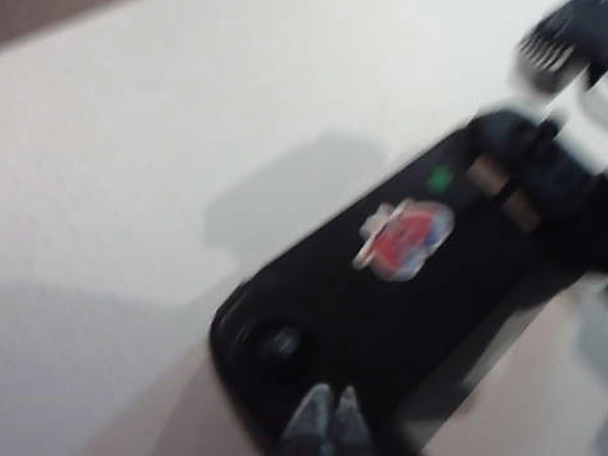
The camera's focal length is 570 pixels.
Input: Give the along-axis distance from the fingertip plane to the sticker at pixel [401, 235].
Output: ~15.7 cm
Input: Is the gripper to the left of the sticker at pixel [401, 235] in the image? Return a boolean.
Output: true
